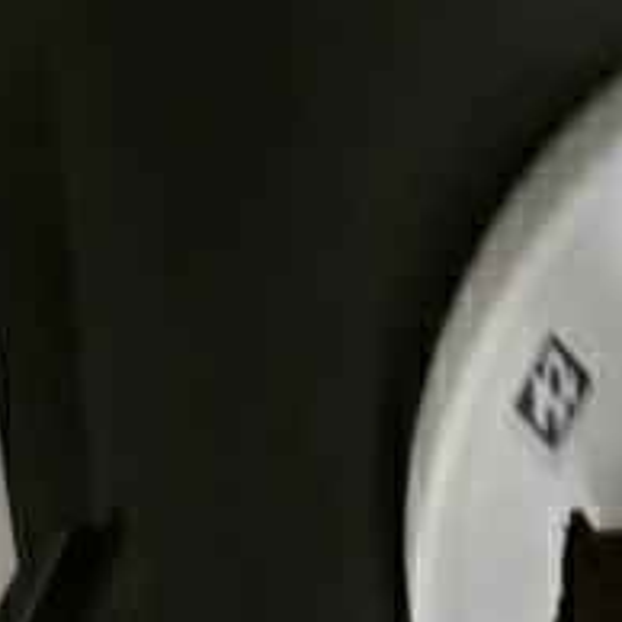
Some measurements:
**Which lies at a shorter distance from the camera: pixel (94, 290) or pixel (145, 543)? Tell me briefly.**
pixel (94, 290)

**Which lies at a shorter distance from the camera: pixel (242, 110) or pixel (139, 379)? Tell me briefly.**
pixel (242, 110)

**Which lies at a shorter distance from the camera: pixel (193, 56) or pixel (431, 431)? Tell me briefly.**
pixel (193, 56)

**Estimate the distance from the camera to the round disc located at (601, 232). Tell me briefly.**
16.5 cm or so.

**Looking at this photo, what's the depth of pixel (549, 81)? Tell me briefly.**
Close to 15.5 cm.

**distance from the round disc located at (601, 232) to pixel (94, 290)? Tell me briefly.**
They're about 16.9 cm apart.

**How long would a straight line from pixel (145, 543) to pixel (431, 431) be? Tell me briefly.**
~11.4 cm

